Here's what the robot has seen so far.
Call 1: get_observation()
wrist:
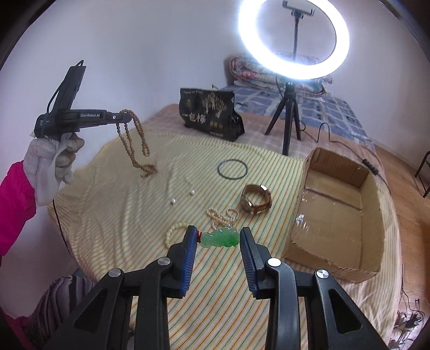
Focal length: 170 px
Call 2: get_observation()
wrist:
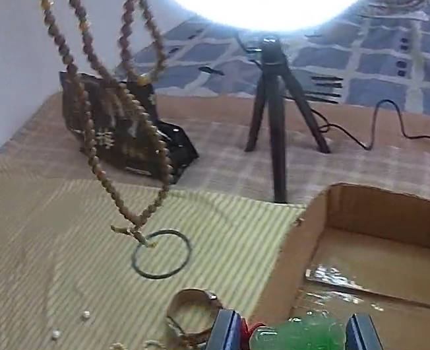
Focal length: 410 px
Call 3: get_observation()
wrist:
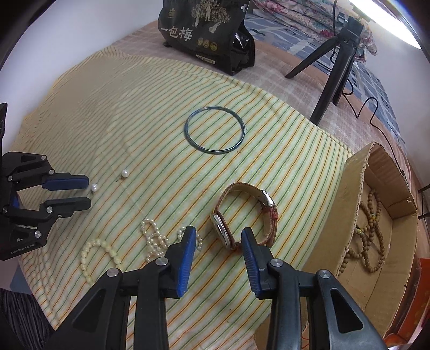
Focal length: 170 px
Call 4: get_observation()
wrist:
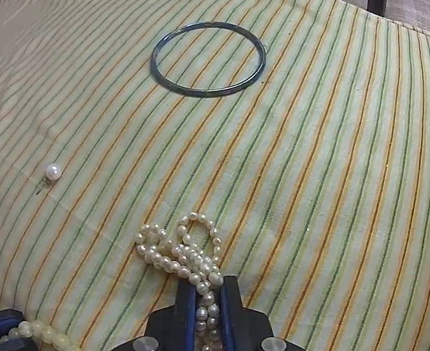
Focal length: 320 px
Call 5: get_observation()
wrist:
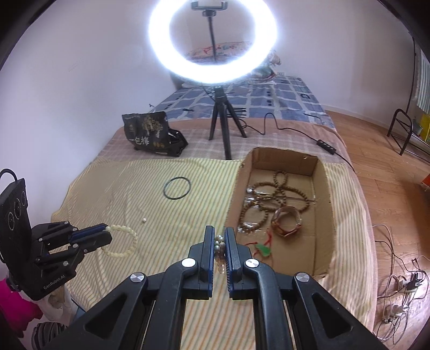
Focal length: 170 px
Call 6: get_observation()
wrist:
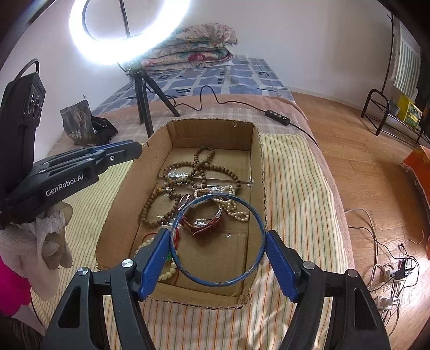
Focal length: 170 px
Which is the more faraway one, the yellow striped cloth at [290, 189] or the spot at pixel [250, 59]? The spot at pixel [250, 59] sits farther back.
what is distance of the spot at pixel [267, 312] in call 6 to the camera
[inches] Roughly 5.7 in.
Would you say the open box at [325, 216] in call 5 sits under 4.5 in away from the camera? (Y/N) N
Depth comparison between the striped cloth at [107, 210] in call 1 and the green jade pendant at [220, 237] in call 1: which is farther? The striped cloth is more distant.
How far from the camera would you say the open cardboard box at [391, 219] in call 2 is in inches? About 15.4 in from the camera.
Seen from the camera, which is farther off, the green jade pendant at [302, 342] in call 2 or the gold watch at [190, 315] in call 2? The gold watch is further away.
